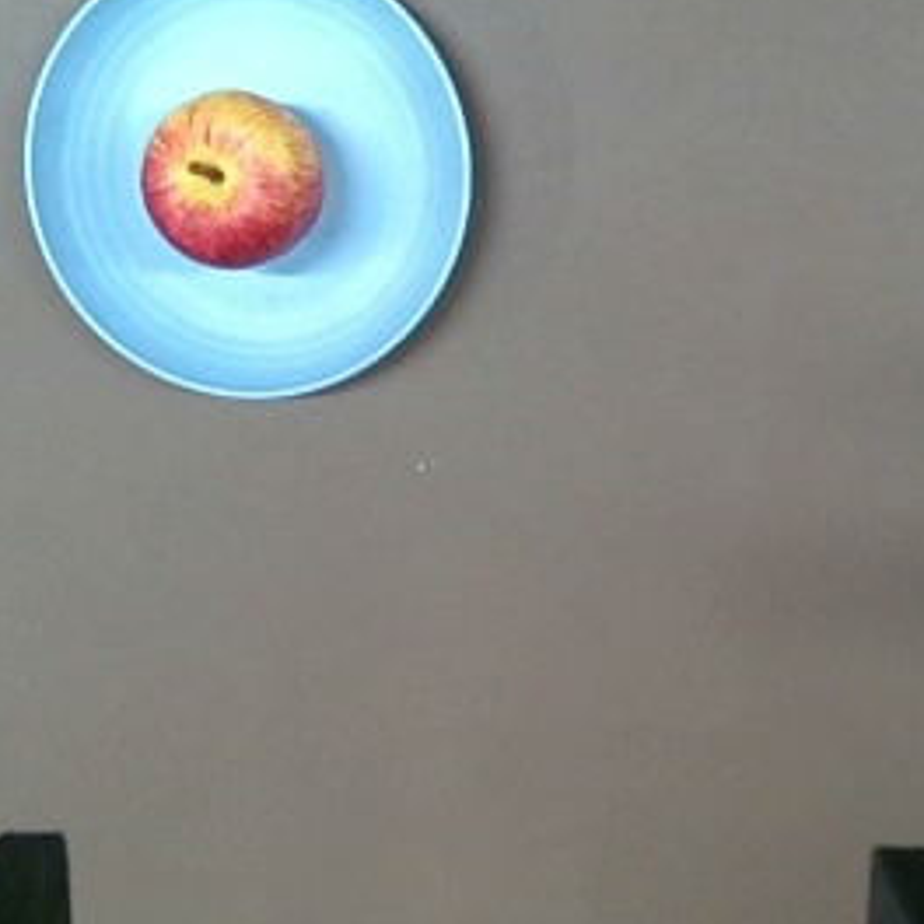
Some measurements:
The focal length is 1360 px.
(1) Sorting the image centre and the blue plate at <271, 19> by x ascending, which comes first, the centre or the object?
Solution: The object.
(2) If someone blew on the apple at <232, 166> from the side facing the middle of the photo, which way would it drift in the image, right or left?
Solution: Left.
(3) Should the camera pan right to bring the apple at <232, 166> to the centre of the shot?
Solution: No.
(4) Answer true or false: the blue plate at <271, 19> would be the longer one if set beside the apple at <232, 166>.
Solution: True.
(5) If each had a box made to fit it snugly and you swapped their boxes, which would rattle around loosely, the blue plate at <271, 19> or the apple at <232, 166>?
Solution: The apple.
